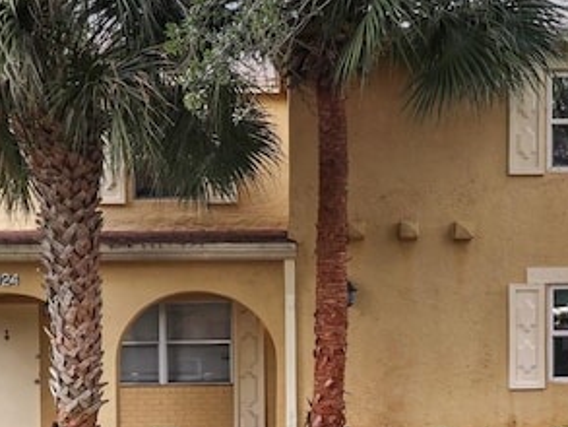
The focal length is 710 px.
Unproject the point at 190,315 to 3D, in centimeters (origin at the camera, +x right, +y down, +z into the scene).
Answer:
(-150, 170, 1197)

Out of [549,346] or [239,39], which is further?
[549,346]

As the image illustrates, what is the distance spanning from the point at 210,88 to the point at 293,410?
189 inches

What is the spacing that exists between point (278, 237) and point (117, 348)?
2.78m

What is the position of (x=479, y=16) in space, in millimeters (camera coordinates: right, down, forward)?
(2216, -2212, 7984)

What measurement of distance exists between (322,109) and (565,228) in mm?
3941

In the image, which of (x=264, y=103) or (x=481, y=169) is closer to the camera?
(x=481, y=169)

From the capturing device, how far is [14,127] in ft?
29.0

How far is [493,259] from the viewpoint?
10004 millimetres

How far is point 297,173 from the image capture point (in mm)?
10462

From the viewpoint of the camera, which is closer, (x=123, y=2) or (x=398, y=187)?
(x=123, y=2)

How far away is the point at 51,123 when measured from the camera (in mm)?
8657

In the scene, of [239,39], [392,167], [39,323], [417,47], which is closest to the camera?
[239,39]

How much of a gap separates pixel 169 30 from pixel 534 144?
17.8 ft

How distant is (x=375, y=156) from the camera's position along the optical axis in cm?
1035

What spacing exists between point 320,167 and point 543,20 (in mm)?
3240

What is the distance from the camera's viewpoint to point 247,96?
9251 millimetres

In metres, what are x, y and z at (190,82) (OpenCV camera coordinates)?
(-0.84, -1.22, 7.07)

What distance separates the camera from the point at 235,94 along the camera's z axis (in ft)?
28.7

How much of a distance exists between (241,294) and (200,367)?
2106 mm

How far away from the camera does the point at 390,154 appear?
406 inches

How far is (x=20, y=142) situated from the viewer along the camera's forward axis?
8986 mm

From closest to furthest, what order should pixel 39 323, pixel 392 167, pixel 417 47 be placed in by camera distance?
pixel 417 47, pixel 392 167, pixel 39 323
